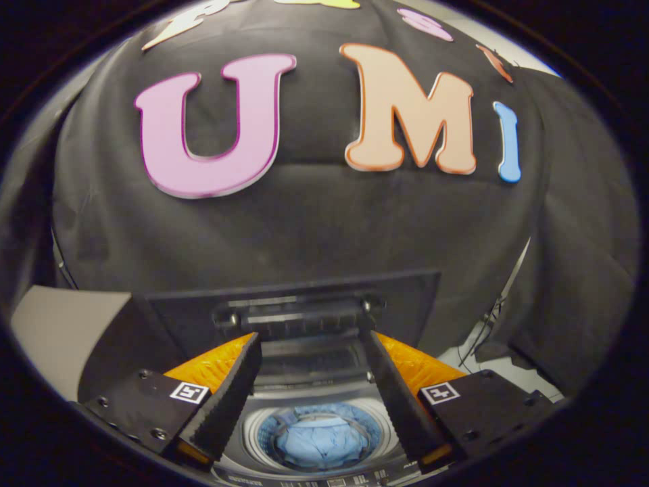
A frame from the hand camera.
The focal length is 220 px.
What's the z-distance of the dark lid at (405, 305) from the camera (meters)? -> Approx. 0.249 meters
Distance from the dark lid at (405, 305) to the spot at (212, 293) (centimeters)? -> Approx. 22.1 centimeters
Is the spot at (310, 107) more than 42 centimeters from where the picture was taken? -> No
